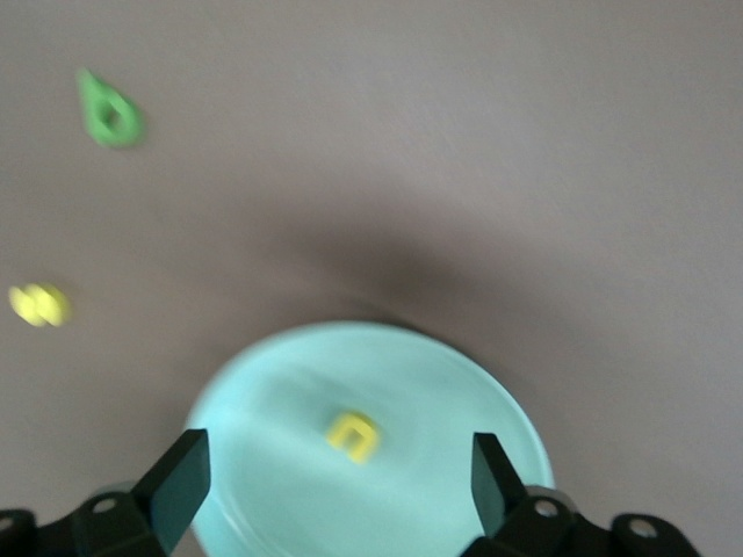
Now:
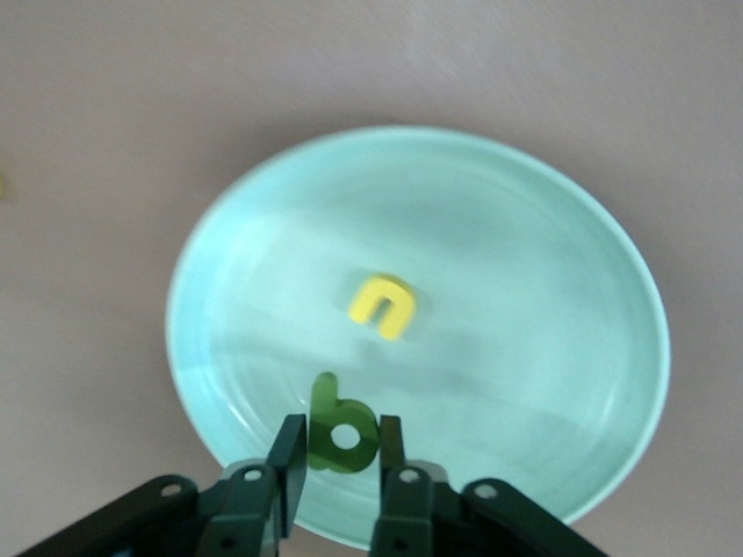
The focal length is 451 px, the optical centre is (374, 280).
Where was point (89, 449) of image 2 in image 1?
hidden
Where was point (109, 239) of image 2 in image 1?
[145, 361]
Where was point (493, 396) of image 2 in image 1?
[433, 513]
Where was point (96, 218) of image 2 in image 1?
[138, 345]
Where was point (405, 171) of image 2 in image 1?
[379, 345]
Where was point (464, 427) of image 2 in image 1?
[409, 537]
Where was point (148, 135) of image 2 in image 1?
[192, 292]
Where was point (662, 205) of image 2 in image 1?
[556, 384]
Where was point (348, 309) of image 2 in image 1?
[328, 436]
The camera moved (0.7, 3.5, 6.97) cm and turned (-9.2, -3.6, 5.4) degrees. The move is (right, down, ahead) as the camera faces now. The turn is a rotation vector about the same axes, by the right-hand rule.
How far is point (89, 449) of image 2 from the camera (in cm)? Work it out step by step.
Same point in image 1: hidden, so can't triangulate
Estimated depth ≈ 25.6 cm
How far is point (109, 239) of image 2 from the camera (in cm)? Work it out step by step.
Same point in image 1: (145, 361)
Lens distortion: small
Corrected for the turn = (145, 361) rotated by (9.2, 3.6, -5.4) degrees = (188, 305)
Shift in x = 188 - 109 = 79 px
Pixels from centre = 188 - 374 = -186 px
Depth = (focal length · move right - pixels from centre · move ahead) / shift = (451 · 0.7 - (-186) · 6.97) / 79 = (315.7 - (-1296.42)) / 79 = 1612.12 / 79 = 20.4 cm
